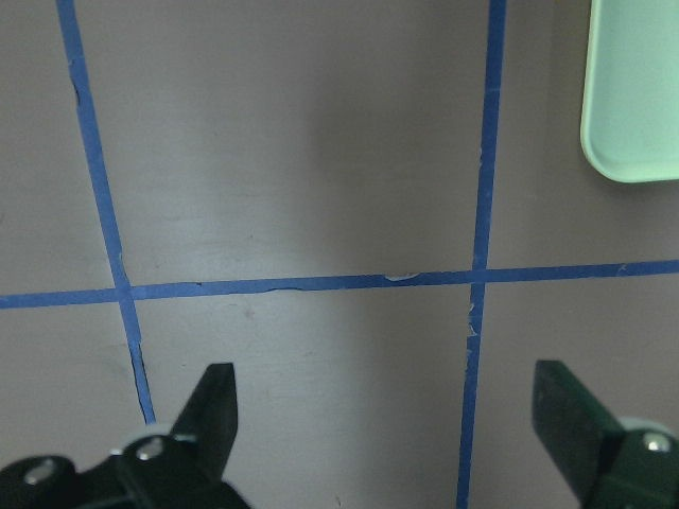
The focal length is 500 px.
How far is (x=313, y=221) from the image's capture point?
32.2 cm

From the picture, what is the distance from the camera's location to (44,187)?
0.31 meters

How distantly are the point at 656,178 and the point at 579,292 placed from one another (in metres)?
0.09

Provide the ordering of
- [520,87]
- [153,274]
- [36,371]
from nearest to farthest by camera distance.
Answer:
1. [520,87]
2. [153,274]
3. [36,371]

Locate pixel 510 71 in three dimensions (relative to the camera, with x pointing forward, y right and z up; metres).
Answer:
(0.296, 0.097, 0.108)

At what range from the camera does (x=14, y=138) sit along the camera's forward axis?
11.67 inches

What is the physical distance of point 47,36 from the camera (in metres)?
0.28

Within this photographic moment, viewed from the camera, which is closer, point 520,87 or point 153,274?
point 520,87

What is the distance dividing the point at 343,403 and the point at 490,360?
4.48 inches

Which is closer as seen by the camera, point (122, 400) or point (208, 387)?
point (208, 387)

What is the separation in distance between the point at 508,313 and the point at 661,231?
115mm

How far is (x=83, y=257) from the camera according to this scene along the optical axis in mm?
324

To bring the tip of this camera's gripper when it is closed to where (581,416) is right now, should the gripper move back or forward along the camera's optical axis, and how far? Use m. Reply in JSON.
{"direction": "back", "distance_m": 0.045}

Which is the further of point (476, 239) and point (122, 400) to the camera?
point (122, 400)

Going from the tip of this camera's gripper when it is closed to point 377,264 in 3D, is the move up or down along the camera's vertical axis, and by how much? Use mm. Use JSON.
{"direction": "up", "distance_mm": 31}

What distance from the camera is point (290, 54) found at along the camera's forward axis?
0.943 feet

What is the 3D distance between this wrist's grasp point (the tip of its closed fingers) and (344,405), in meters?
0.23

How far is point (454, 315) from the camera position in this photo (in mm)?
351

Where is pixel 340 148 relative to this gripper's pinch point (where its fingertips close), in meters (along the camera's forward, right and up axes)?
(0.148, -0.016, 0.103)

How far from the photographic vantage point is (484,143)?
0.31m

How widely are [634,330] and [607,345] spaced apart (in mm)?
22

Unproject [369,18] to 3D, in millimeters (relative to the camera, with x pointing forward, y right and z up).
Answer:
(283, 12, 134)

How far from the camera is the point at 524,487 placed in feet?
1.34

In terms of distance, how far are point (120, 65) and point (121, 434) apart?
0.864 ft

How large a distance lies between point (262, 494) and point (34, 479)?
0.34 m

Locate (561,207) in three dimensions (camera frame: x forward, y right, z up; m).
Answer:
(0.327, 0.141, 0.030)

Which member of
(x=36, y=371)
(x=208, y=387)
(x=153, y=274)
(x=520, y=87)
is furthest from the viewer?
(x=36, y=371)
